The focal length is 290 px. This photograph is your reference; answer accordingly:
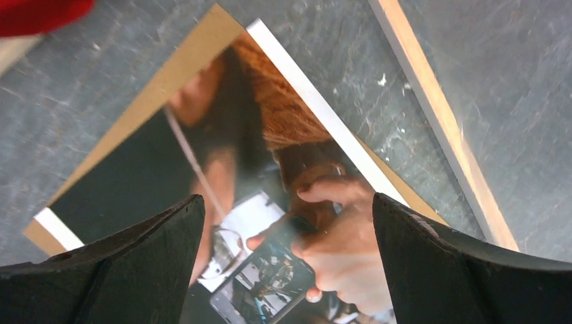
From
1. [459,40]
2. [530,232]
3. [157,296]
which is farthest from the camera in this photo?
[530,232]

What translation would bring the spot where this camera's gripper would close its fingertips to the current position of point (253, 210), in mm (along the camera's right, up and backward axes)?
(-35, -30, -146)

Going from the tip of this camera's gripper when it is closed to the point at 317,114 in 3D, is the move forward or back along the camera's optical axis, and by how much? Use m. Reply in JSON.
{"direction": "forward", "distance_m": 0.132}

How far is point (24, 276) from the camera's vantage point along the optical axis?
48mm

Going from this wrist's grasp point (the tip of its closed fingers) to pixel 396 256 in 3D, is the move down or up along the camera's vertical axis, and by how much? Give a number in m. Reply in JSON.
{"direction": "down", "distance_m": 0.018}

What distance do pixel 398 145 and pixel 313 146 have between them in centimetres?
8.5

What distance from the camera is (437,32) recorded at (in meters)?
0.27

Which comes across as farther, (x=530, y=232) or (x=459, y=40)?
(x=530, y=232)

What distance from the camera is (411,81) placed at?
0.28 metres

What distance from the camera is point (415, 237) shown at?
0.314 ft

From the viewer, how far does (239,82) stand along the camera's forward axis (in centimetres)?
28.0

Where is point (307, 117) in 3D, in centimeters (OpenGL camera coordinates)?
(1.6, 4.3, -28.2)

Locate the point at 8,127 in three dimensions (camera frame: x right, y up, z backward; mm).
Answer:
(-285, 35, -291)

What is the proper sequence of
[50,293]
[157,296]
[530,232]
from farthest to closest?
[530,232] → [157,296] → [50,293]

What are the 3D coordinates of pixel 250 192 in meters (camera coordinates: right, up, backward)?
(-0.040, -0.030, -0.293)

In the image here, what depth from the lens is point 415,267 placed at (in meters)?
0.10

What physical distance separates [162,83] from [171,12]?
0.221ft

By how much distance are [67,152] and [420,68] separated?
14.20 inches

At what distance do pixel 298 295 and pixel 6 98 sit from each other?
356 mm

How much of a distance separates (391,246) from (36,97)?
0.35 m

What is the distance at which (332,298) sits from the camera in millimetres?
304

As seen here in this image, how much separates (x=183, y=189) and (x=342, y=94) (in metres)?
0.18

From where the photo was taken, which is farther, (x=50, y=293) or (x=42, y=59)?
(x=42, y=59)

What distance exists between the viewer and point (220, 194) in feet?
0.96

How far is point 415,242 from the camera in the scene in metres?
0.10

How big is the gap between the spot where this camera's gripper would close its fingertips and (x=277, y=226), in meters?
0.15
